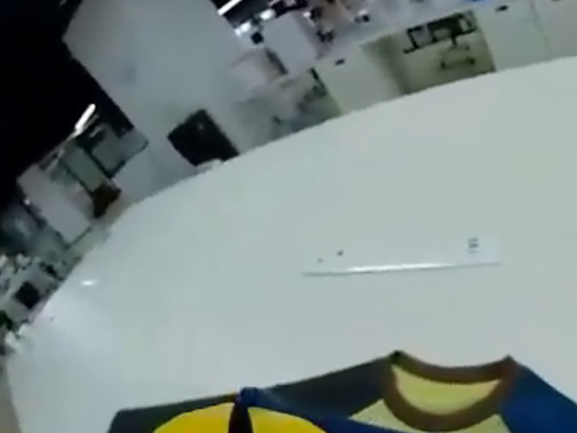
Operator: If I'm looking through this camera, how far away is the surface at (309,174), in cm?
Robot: approximately 78.9 centimetres
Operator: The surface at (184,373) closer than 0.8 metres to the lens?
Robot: yep
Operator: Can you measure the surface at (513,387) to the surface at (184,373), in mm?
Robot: approximately 453 millimetres
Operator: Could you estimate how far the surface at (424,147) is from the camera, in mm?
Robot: approximately 605 millimetres
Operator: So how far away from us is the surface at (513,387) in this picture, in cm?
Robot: approximately 21.8 centimetres
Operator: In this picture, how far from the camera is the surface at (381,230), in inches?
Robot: approximately 19.4 inches
